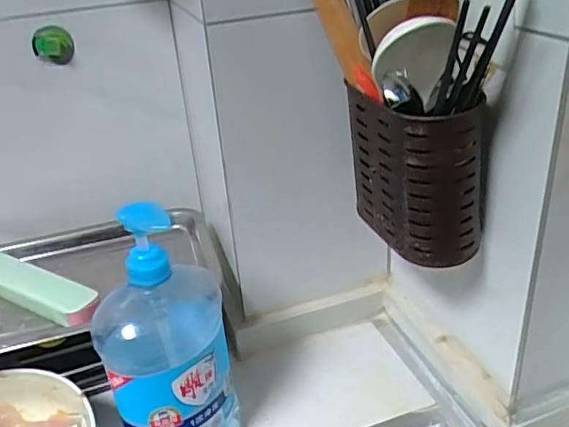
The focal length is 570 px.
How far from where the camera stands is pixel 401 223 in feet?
1.629

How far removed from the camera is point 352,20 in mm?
515

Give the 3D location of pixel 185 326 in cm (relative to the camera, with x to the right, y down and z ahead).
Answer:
(-8.8, 10.0, 50.3)

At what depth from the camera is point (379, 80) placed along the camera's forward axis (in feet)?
1.398

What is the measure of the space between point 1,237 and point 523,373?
61.8 cm

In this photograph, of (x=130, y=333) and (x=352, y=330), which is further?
(x=352, y=330)

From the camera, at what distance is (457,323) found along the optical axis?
2.002 feet

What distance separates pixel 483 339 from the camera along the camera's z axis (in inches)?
21.97

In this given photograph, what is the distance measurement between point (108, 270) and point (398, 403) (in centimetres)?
36.1

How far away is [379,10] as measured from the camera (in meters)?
0.471

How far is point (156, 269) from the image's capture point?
0.470 m

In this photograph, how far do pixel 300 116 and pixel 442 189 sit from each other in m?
0.499

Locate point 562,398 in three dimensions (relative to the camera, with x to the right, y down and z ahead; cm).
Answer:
(26.7, 17.8, 54.7)

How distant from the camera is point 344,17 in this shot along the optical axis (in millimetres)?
506

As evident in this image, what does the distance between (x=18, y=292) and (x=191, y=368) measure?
23.9 cm

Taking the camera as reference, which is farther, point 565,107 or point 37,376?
point 37,376

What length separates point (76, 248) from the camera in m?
0.705

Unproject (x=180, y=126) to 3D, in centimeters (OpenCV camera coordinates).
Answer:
(-14.9, -12.5, 81.0)

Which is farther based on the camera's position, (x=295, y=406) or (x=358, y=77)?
(x=295, y=406)

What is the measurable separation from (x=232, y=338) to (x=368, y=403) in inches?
6.92

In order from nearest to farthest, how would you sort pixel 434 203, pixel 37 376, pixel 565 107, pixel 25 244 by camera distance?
pixel 565 107 → pixel 434 203 → pixel 37 376 → pixel 25 244

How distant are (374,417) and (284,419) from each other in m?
0.094

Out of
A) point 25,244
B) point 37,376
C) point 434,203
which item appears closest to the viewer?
point 434,203
